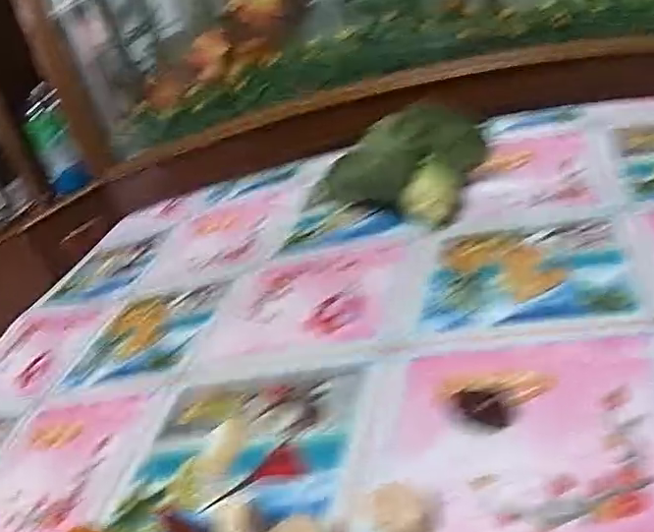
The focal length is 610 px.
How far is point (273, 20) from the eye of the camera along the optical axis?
52.74 inches

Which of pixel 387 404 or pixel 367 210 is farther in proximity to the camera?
pixel 367 210

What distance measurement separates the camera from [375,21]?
1.32 metres

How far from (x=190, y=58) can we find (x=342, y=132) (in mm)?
433

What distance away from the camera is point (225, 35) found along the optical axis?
4.505 ft

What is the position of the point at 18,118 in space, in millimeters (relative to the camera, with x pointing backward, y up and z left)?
(-1557, 471, 881)

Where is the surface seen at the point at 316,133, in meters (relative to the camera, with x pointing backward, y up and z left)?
(-1.371, 0.307, 0.027)

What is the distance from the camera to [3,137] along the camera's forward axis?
1.57m

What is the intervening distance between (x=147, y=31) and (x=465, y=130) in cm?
122.9

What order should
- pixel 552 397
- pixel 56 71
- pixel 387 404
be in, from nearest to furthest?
pixel 552 397 → pixel 387 404 → pixel 56 71

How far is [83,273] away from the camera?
65.6cm

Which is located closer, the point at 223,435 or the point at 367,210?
the point at 223,435

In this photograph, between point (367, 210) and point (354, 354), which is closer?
point (354, 354)

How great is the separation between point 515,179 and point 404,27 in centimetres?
95.0

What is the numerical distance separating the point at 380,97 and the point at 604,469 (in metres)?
1.18

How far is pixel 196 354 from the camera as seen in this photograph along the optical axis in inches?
15.69

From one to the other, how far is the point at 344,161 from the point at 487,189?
120mm

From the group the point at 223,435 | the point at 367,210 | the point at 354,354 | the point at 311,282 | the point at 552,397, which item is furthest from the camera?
the point at 367,210

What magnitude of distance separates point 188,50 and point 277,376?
1.28m

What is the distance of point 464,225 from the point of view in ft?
1.45

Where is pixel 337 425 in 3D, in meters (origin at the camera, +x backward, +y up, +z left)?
(-0.282, -0.076, -0.005)

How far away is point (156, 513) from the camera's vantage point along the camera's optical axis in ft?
0.88

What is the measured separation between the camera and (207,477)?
280 millimetres
